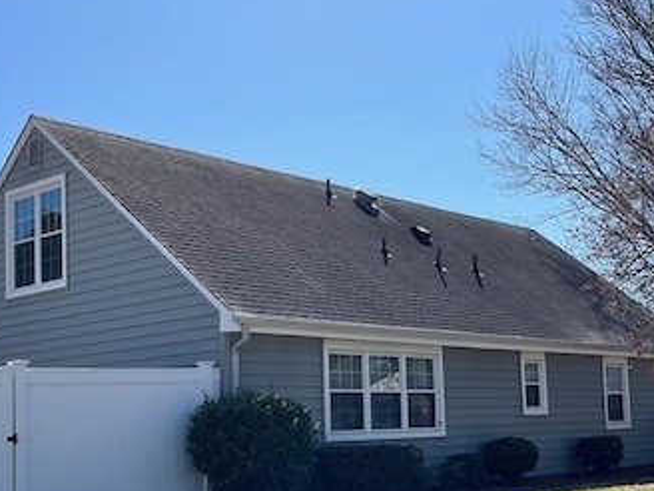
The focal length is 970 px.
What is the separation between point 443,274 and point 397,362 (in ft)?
12.1

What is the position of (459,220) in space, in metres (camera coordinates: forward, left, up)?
(23.65, -3.24, 0.59)

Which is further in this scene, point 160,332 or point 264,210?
point 264,210

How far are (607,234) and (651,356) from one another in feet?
14.8

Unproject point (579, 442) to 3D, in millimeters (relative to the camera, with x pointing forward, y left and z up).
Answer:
(19337, -5152, -4000)

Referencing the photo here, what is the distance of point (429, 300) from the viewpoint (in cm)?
1743

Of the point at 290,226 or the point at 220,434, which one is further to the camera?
the point at 290,226

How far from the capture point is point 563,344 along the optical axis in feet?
61.6

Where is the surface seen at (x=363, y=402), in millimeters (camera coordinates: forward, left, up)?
(15288, -590, -2501)

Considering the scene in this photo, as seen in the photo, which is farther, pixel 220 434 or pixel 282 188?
pixel 282 188

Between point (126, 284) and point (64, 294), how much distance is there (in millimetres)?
1743

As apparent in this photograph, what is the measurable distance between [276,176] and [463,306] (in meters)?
4.77

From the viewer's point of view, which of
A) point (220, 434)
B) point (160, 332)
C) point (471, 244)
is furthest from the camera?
point (471, 244)

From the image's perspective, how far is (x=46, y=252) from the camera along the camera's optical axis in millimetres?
16637

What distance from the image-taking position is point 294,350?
46.8 feet

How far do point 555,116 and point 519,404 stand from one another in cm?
590

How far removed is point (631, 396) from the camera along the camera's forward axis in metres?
21.4

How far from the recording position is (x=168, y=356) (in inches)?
559

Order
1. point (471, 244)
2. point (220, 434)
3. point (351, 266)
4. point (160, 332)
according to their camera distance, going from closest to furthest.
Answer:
point (220, 434) → point (160, 332) → point (351, 266) → point (471, 244)

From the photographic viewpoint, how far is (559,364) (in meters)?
19.5

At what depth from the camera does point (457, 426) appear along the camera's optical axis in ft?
55.0

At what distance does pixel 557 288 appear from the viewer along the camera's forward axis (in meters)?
22.4

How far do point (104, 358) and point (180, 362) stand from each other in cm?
200
